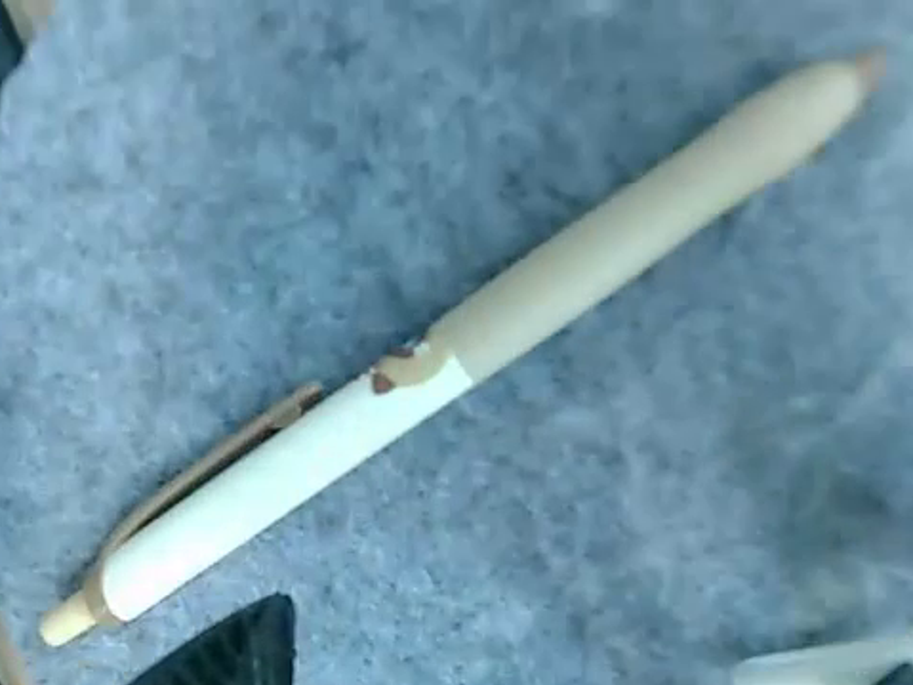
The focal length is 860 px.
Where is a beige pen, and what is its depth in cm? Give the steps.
Location: (462, 346)
Endpoints: (41, 624), (877, 53)
Span in the image = √((877 − 41)² + (624 − 53)²) = 1012 px
Real span ≈ 14.5 cm
Depth = focal length × real span / span in the image = 860 × 14.5 / 1012 = 12.3 cm
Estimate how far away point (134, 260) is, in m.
0.125
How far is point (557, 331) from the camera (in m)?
0.125
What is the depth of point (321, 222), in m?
0.123
